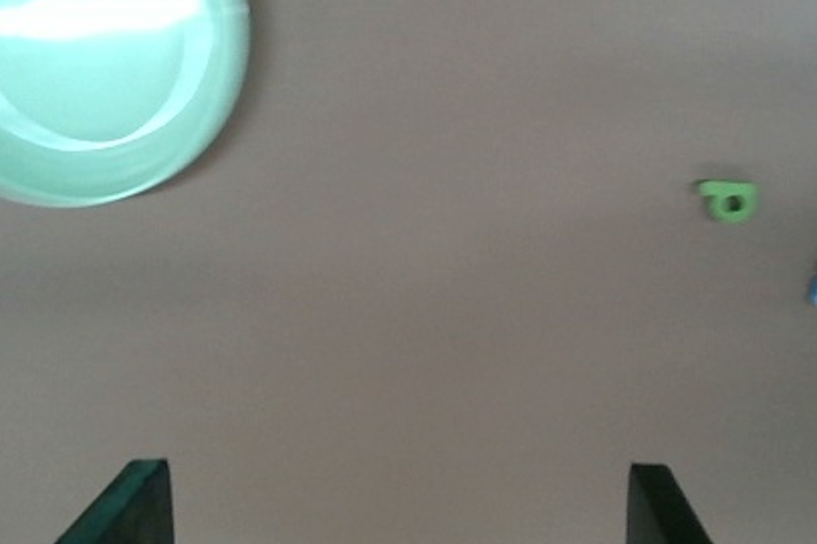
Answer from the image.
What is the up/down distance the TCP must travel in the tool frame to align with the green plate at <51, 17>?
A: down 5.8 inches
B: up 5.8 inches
B
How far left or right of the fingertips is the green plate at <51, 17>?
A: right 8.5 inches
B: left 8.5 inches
B
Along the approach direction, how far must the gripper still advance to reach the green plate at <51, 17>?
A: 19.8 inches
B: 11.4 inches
B
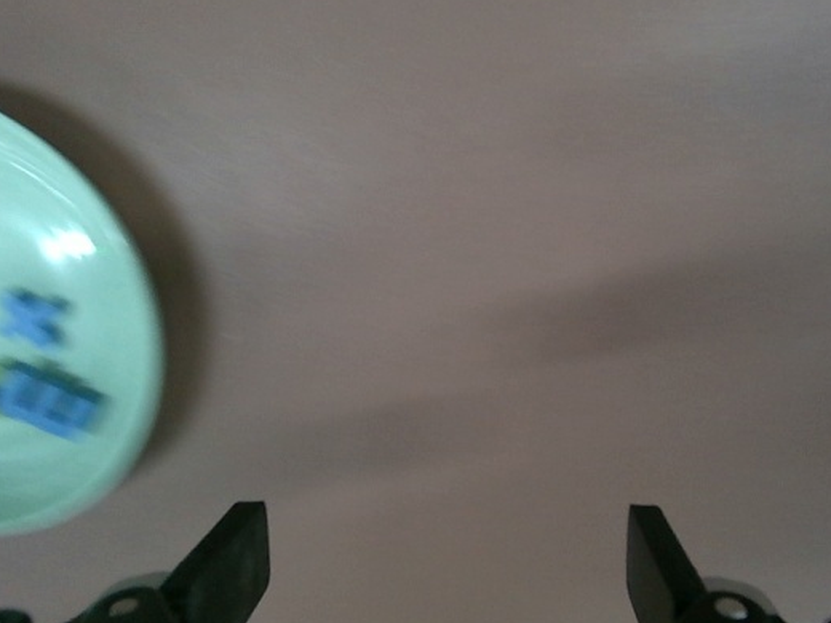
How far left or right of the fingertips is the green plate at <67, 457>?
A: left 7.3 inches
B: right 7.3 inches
A
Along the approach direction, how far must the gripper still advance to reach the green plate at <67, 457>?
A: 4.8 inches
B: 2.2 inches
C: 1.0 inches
A
